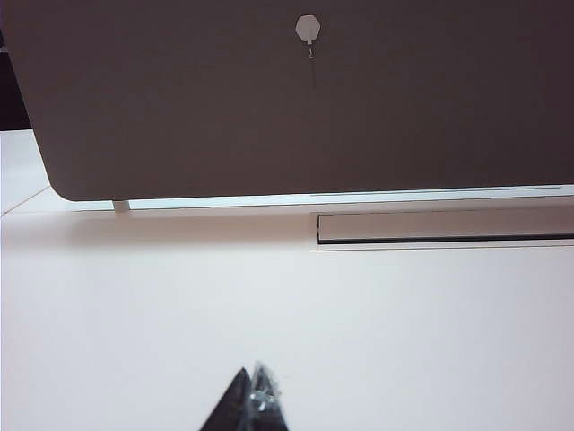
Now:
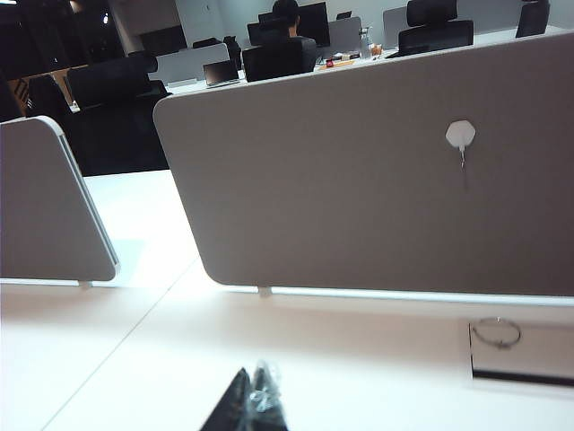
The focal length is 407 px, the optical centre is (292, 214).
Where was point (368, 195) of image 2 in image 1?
[227, 89]
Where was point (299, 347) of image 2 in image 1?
[156, 242]
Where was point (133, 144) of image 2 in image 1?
out of view
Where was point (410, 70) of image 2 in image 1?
out of view
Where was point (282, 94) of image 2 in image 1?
out of view
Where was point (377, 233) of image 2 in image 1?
[237, 132]
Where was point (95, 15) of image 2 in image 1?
out of view
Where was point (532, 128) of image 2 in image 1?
[364, 24]
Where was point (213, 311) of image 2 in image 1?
[61, 225]
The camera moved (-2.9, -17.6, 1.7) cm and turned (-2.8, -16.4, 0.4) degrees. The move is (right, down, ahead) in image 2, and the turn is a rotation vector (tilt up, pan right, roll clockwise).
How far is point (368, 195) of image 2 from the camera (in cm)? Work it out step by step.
Match in image 1: (227, 89)
Lens distortion: small
With the camera's turn undone = (227, 89) rotated by (2.8, 16.4, -0.4) degrees = (343, 67)
Shift in y = 67 - 195 = -128 px
Pixels from centre = 67 - 214 = -147 px
Depth = (focal length * move down - pixels from centre * move ahead) / shift = (407 * (-17.6) - (-147) * 1.7) / (-128) = (-7163.2 - (-249.9)) / (-128) = -6913.3 / (-128) = 54.0 cm
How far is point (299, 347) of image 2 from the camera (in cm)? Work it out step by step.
Match in image 1: (156, 242)
Lens distortion: small
With the camera's turn undone = (156, 242) rotated by (2.8, 16.4, -0.4) degrees = (278, 222)
Shift in y = 222 - 347 = -125 px
Pixels from centre = 222 - 214 = 8 px
Depth = (focal length * move down - pixels from centre * move ahead) / shift = (407 * (-17.6) - 8 * 1.7) / (-125) = (-7163.2 - 13.6) / (-125) = -7176.8 / (-125) = 57.4 cm
